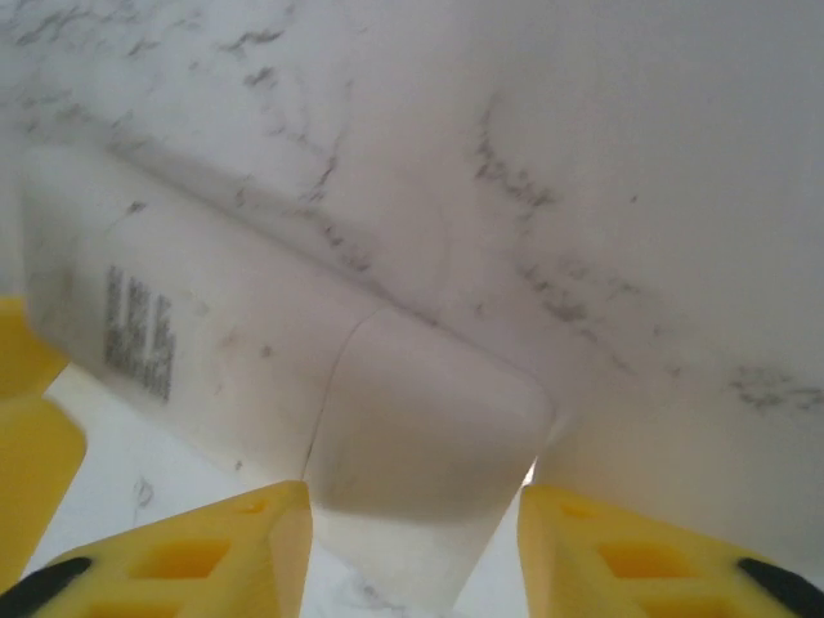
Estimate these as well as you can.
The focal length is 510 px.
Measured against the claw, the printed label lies left.
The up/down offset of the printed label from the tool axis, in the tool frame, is 2 centimeters up.
